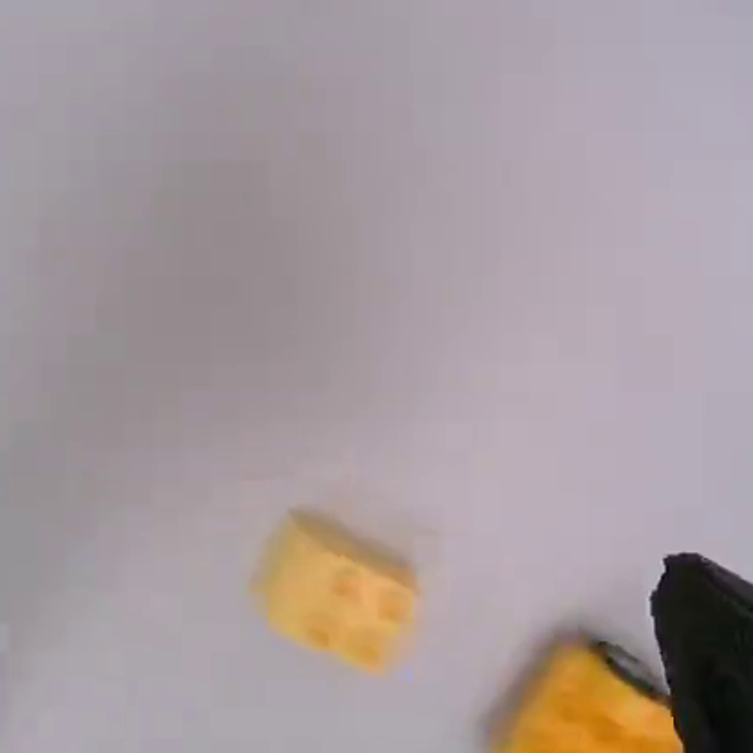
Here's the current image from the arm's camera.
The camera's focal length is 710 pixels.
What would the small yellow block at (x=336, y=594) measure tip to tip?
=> 5.4 cm
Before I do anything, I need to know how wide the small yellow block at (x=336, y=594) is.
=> 3.9 cm
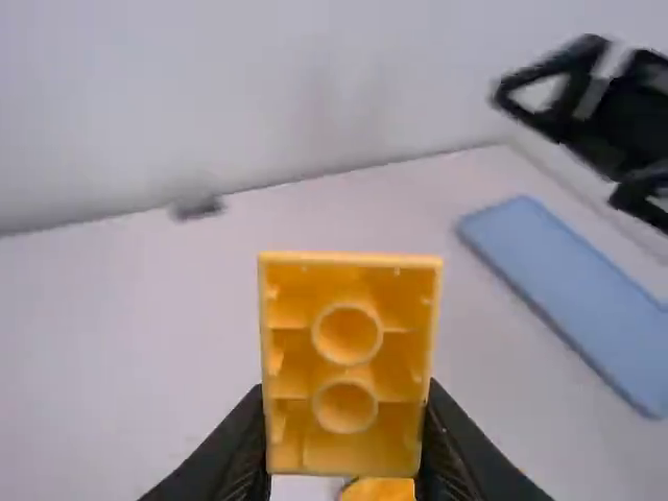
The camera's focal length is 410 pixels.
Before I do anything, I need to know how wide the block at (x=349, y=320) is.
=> 3.2 cm
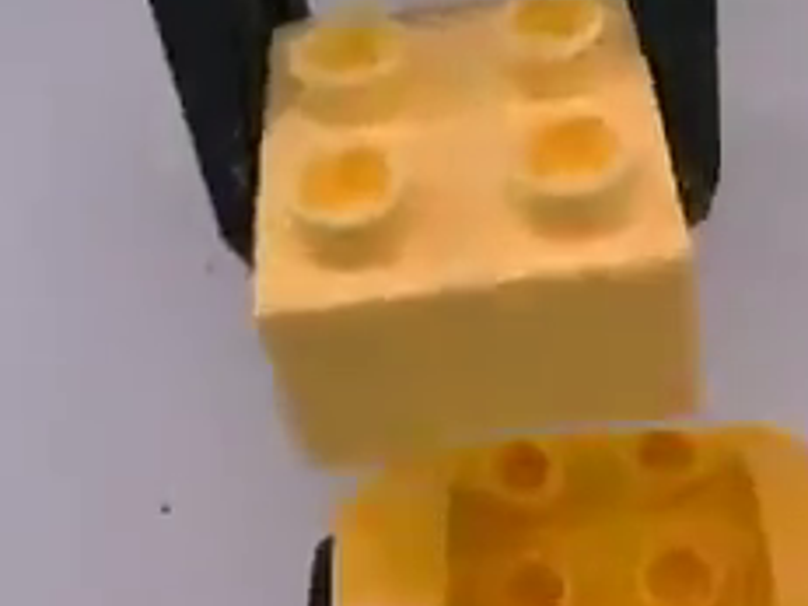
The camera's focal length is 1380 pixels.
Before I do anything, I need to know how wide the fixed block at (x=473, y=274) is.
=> 3.1 cm
